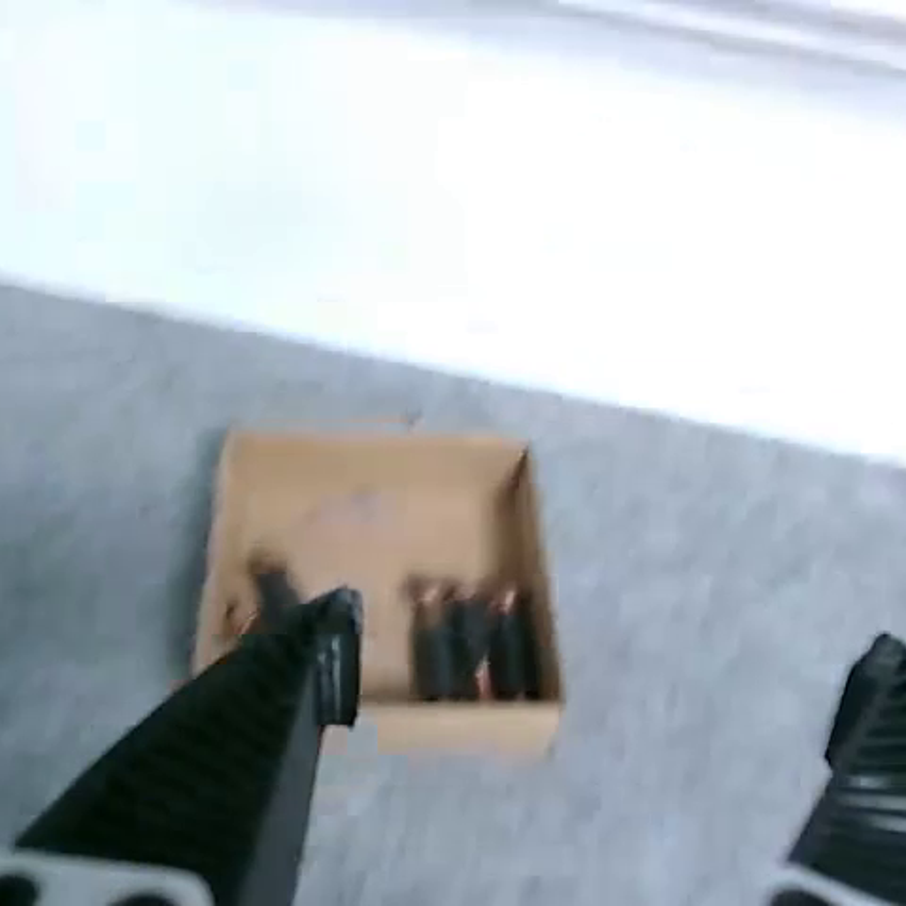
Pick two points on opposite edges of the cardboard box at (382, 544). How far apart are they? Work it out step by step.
Real span ~ 15.3 cm
Endpoints: (377, 736), (385, 435)
Apparent span = sqrt((385 - 377)**2 + (736 - 435)**2) = 301 px
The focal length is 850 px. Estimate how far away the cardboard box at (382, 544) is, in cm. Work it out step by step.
Depth = focal length * real span / apparent span = 850 * 15.3 / 301 = 43.2 cm
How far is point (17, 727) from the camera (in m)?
0.382
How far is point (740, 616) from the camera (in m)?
0.443
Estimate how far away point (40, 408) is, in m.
0.491
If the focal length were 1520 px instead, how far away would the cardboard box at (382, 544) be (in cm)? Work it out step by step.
Depth = focal length * real span / apparent span = 1520 * 15.3 / 301 = 77.3 cm
